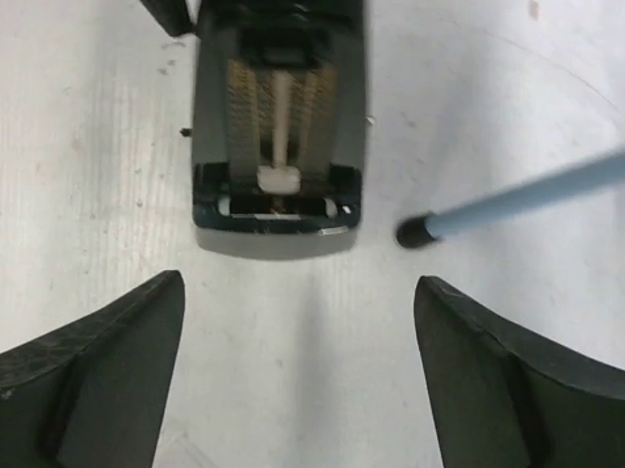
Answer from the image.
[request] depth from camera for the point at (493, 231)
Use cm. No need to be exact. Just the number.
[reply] 31
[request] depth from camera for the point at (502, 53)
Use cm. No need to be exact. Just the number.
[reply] 32
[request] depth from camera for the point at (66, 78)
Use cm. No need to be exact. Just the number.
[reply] 30
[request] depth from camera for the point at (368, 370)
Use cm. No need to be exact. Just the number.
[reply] 30
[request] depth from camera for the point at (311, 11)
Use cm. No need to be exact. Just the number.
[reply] 11
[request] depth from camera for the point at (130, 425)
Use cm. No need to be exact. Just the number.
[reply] 11
